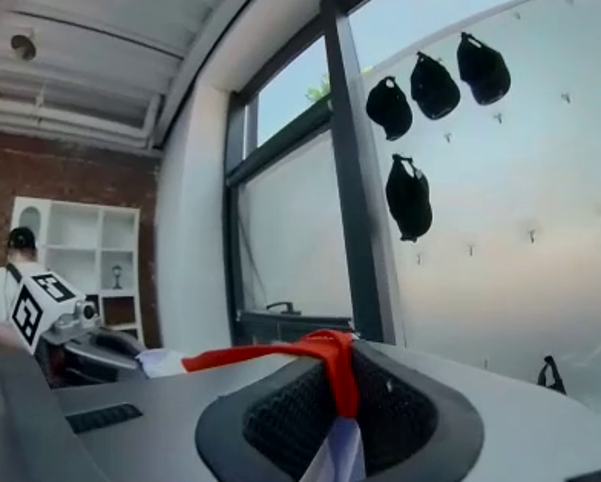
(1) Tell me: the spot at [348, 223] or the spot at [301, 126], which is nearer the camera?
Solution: the spot at [348, 223]
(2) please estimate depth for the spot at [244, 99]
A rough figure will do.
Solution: 1.52 m
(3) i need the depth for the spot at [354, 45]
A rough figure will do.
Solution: 0.80 m
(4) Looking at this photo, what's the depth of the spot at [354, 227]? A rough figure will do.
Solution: 0.65 m
